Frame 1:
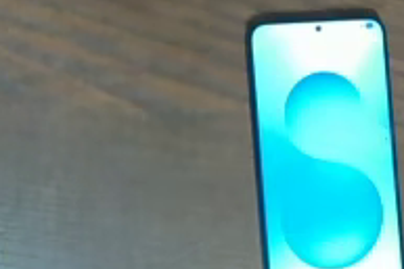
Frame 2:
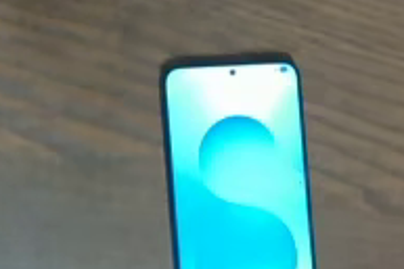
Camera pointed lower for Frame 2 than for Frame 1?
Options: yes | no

no

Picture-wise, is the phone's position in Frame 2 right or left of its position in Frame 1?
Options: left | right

left

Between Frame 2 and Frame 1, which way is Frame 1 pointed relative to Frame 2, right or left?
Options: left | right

left

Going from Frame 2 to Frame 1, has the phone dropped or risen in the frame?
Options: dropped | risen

risen

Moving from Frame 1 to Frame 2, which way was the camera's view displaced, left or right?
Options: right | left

right

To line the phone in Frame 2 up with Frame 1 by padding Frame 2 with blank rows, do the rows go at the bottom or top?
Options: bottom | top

bottom

